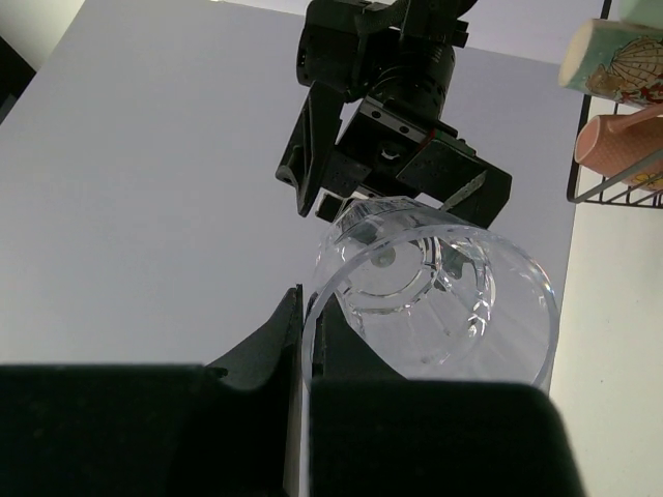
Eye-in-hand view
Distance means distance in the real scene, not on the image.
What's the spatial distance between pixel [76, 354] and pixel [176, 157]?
39.9cm
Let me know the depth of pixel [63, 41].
88.7cm
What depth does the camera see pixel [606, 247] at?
60.4cm
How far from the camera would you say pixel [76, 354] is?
69.3cm
